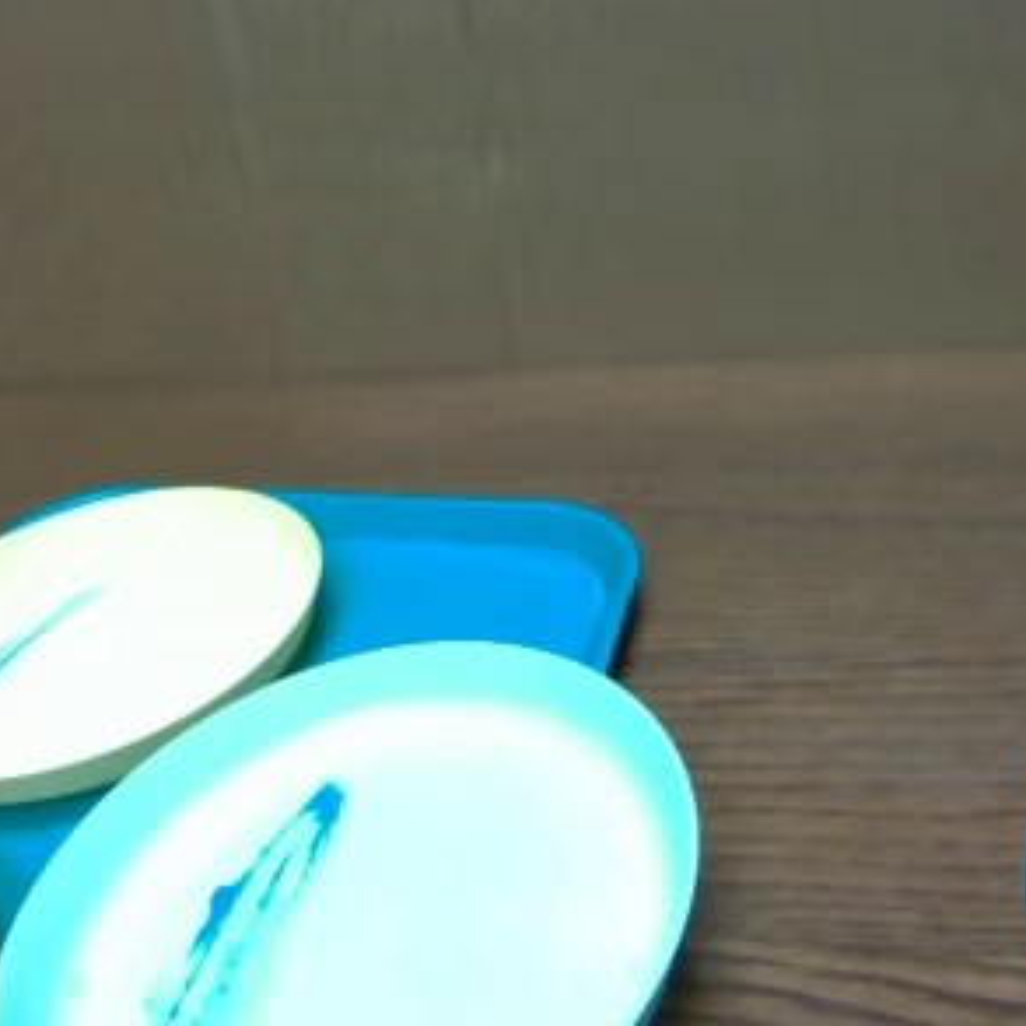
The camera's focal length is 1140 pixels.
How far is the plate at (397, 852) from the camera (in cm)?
32.0
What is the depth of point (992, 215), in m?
0.552
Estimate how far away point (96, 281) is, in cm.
70.5
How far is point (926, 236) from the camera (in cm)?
56.4
